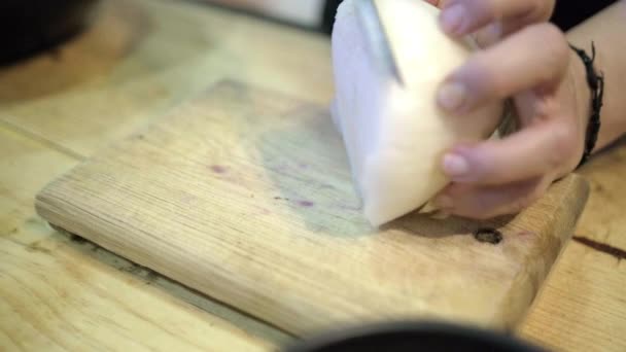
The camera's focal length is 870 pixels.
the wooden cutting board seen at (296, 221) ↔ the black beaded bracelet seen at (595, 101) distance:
163 millimetres
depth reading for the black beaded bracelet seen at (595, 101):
428 millimetres
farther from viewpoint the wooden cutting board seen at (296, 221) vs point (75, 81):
point (75, 81)
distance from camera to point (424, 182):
357 millimetres
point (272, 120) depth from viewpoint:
464 millimetres
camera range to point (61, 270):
384 millimetres
